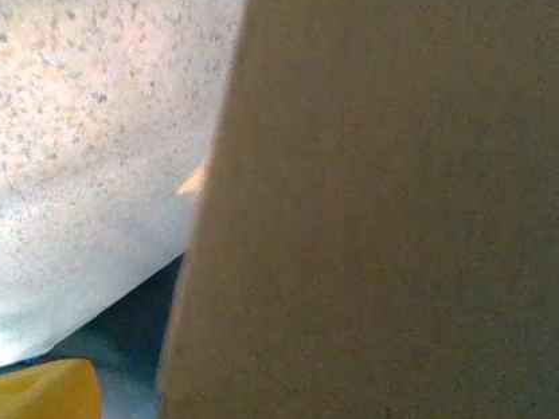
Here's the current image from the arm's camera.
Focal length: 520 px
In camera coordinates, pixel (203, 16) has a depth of 8.2 inches.
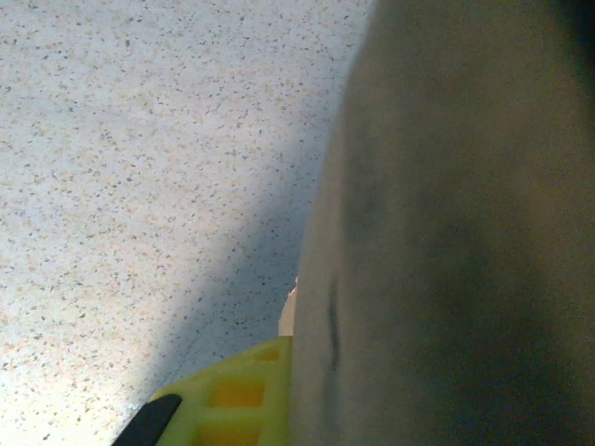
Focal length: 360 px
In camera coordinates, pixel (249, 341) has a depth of 12.2 inches.
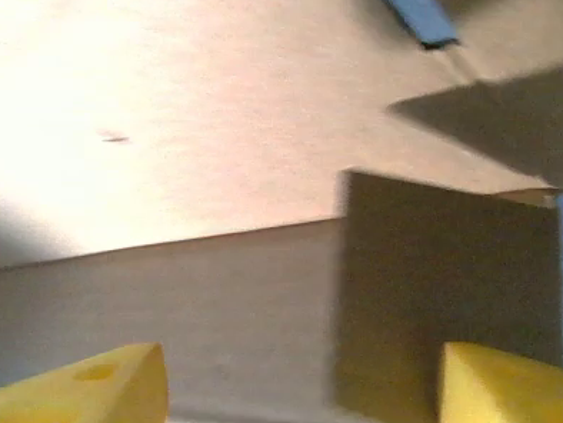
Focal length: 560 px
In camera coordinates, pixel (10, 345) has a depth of 9.4 inches.
